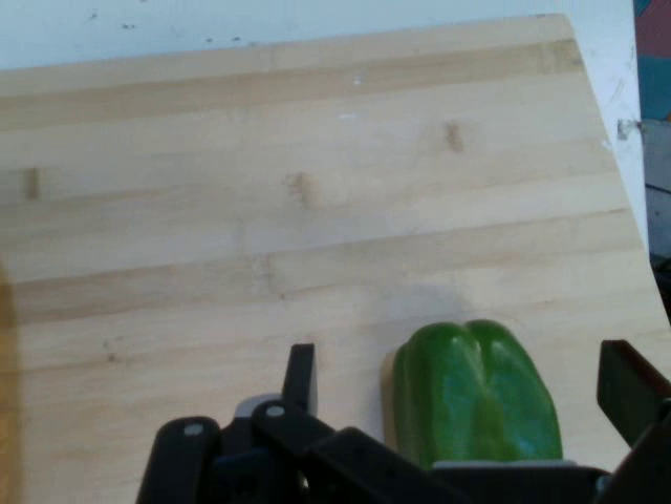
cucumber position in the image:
Not visible
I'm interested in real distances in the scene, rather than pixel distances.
the point at (565, 261) to the point at (181, 150) straight line:
23.1 cm
range to the green pepper:
27.6 cm
